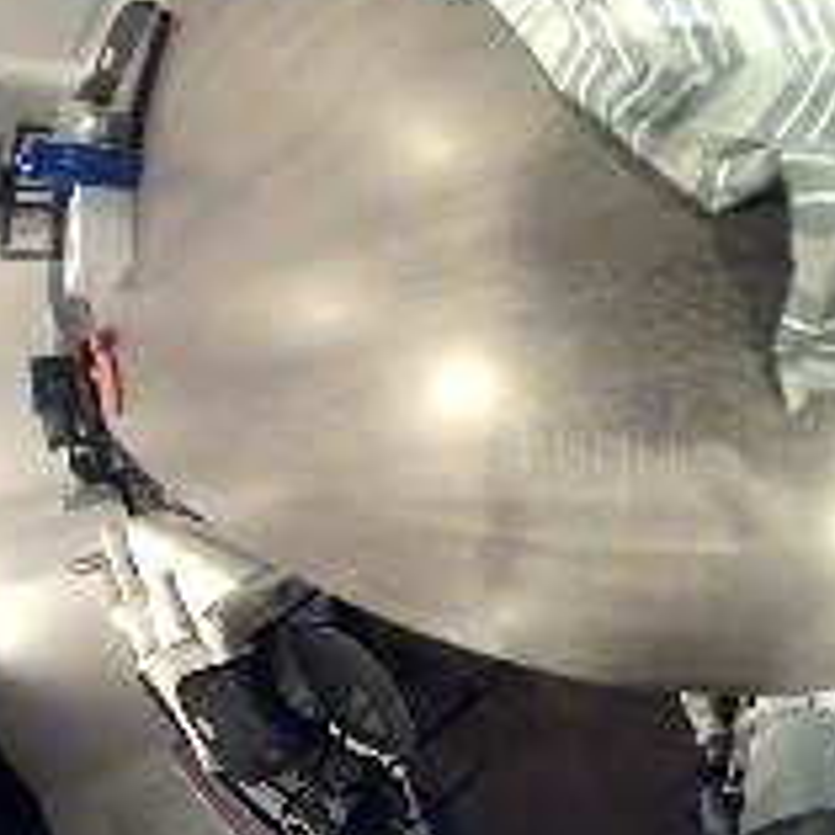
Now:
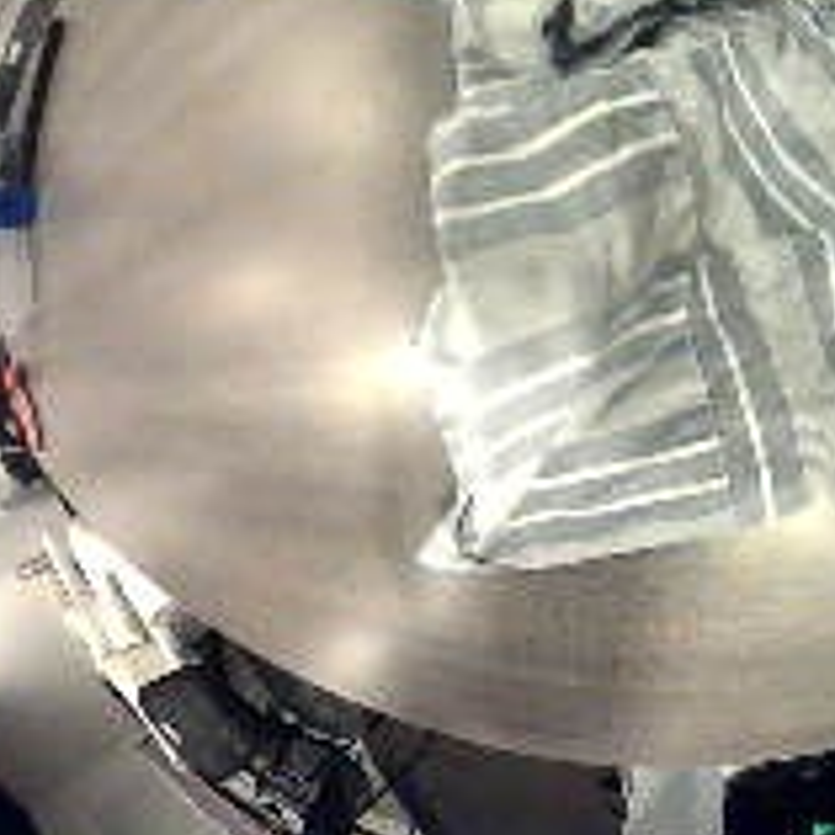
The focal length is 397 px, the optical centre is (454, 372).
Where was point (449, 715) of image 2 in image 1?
[564, 637]
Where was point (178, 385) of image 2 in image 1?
[295, 273]
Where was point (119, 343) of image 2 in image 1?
[231, 257]
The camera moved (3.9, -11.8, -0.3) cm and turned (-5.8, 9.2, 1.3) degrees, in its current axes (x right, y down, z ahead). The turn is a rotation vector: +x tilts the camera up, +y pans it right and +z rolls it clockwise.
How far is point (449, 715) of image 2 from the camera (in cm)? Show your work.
Match in image 1: (564, 637)
Lens distortion: too large to triangulate
Estimated depth ≈ 24.1 cm
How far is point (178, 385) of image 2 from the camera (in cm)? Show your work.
Match in image 1: (295, 273)
Lens distortion: too large to triangulate
Estimated depth ≈ 27.8 cm
